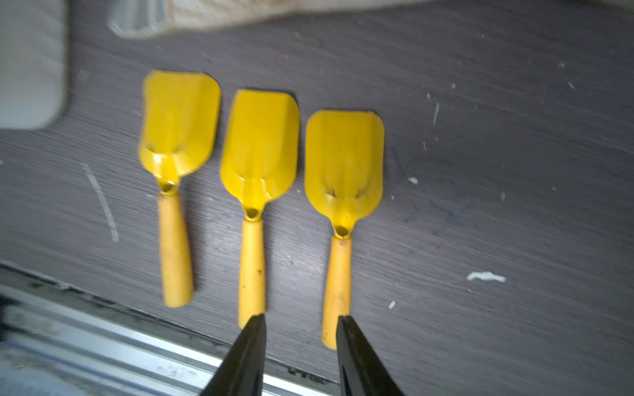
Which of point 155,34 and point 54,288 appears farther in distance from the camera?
point 54,288

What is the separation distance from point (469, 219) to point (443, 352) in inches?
4.98

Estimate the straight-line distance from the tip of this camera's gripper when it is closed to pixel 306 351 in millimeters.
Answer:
165

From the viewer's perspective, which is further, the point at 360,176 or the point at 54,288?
the point at 54,288

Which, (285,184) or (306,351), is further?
(306,351)

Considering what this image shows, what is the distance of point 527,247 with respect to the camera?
0.662 ft

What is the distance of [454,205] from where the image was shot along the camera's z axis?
0.659 ft

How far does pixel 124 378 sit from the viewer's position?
0.806 feet

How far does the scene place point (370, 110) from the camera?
195 mm

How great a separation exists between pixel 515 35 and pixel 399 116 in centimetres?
10.7

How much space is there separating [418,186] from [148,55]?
0.270 meters

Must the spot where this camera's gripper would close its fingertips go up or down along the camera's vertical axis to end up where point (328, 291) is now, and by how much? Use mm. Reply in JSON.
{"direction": "down", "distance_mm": 24}

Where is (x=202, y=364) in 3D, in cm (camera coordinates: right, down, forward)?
(-11.3, 16.6, 23.9)

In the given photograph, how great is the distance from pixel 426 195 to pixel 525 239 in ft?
0.319

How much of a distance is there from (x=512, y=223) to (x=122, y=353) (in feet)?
1.355

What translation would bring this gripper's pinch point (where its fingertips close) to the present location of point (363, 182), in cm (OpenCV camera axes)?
(4.3, -6.3, 7.7)

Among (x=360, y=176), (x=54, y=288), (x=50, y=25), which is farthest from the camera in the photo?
(x=54, y=288)

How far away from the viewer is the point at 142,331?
9.40 inches

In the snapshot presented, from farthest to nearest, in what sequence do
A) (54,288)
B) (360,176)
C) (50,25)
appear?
(54,288) > (50,25) > (360,176)

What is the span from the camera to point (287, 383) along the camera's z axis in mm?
234

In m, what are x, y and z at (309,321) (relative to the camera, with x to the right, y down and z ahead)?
(0.001, 0.115, 0.225)

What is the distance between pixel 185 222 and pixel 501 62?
312mm

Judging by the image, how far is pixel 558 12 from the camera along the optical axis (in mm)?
177

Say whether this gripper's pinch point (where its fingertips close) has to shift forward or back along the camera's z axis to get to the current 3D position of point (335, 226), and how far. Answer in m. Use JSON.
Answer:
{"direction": "forward", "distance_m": 0.084}

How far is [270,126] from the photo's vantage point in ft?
0.601

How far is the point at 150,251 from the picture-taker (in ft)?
0.743

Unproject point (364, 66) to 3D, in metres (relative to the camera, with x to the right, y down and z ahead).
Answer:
(0.049, -0.107, 0.191)
